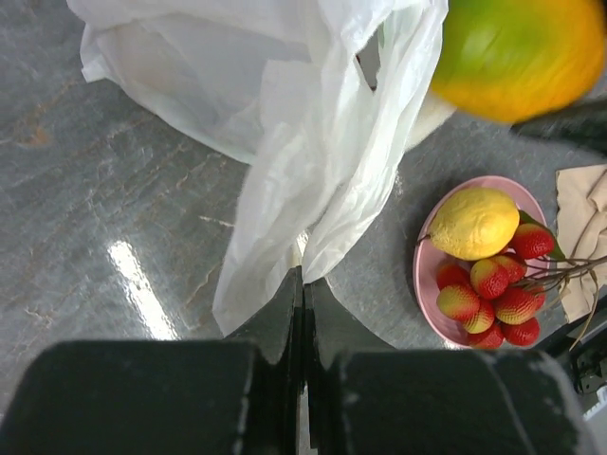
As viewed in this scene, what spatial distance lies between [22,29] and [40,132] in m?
0.075

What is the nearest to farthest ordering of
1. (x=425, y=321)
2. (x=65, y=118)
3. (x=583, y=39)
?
1. (x=583, y=39)
2. (x=65, y=118)
3. (x=425, y=321)

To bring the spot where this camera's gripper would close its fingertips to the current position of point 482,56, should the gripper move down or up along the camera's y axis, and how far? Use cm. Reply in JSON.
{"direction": "up", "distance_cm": 8.5}

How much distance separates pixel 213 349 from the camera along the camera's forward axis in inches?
1.32

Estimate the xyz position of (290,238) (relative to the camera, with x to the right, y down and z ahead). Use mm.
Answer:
(-7, 4, 138)

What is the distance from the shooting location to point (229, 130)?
325mm

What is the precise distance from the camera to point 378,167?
0.126 meters

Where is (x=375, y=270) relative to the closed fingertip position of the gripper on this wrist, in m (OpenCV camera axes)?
(0.073, 0.026, 0.252)

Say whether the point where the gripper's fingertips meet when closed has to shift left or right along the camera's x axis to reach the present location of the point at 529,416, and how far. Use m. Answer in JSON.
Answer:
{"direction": "right", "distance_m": 0.020}

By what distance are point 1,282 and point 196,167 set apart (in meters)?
0.175

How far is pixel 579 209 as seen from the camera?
50.4cm

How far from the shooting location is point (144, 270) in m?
0.321

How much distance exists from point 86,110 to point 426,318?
1.219 feet

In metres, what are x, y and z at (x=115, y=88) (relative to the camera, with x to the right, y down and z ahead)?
(-0.158, -0.114, 0.300)

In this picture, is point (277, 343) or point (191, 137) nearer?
point (277, 343)

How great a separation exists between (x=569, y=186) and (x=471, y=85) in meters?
0.443

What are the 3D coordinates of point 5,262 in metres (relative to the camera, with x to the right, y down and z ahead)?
(-0.235, 0.026, 0.285)

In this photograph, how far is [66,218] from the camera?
0.297 m

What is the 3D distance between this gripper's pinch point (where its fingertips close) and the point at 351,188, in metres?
0.044

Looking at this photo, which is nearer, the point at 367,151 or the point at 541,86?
the point at 367,151

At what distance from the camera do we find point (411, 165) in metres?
0.405

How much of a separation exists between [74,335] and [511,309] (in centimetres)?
40.5

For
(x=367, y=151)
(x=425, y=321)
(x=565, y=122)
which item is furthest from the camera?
(x=425, y=321)

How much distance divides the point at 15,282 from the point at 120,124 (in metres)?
0.150

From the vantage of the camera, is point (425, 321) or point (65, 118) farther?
point (425, 321)

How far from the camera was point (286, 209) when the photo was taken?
0.460 ft

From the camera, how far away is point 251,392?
0.119ft
